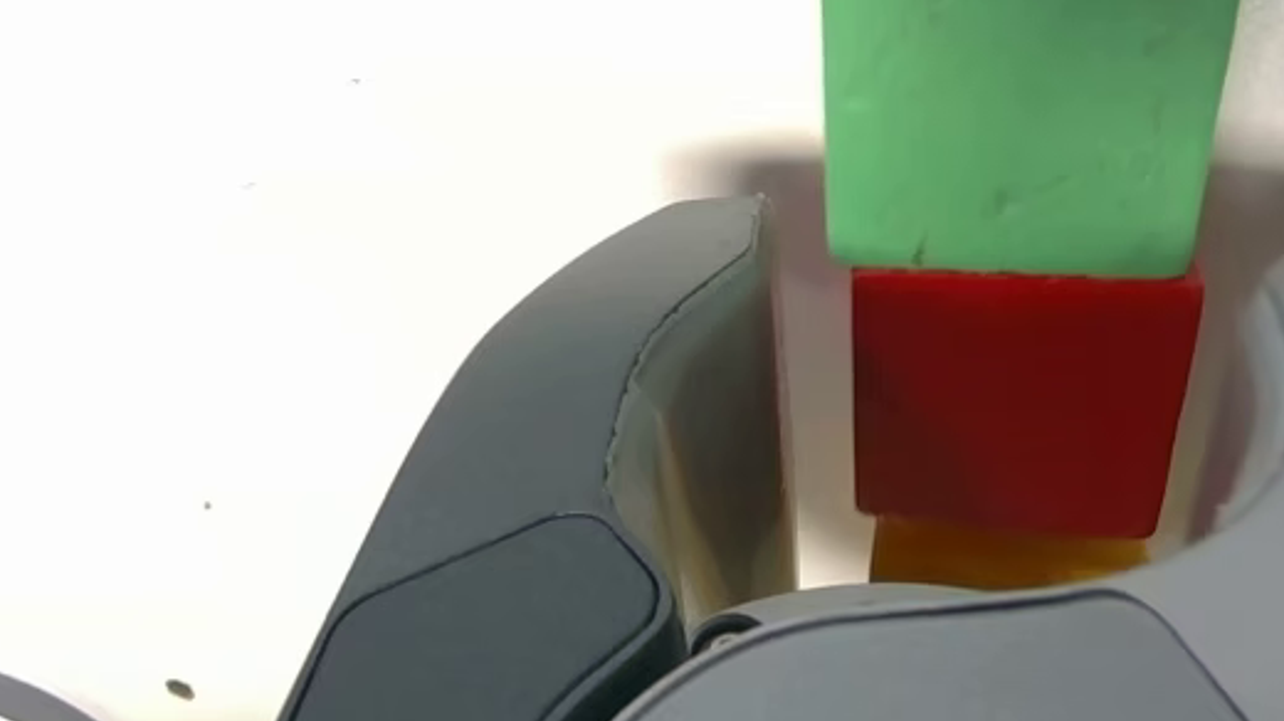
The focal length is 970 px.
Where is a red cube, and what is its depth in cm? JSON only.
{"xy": [1021, 398], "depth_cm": 11.5}
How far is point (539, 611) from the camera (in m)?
0.069
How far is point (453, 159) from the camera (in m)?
0.160
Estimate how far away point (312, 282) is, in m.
0.181
